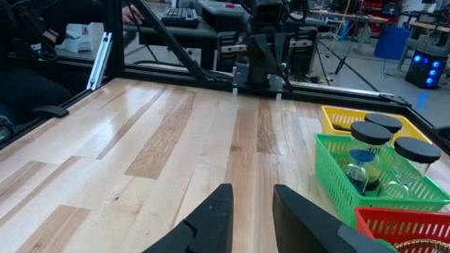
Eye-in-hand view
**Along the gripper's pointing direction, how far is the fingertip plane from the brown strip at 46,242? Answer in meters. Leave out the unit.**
0.143

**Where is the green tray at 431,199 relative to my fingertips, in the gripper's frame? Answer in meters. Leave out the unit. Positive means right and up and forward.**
(0.210, -0.111, 0.183)

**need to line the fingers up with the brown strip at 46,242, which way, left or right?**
left

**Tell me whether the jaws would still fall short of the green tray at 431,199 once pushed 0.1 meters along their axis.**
Yes.

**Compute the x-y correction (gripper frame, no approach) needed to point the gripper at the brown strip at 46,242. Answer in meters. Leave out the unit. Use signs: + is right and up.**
(-0.184, -0.135)

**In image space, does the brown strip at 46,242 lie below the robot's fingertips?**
Yes.

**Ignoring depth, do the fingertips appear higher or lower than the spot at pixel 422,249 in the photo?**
Higher.

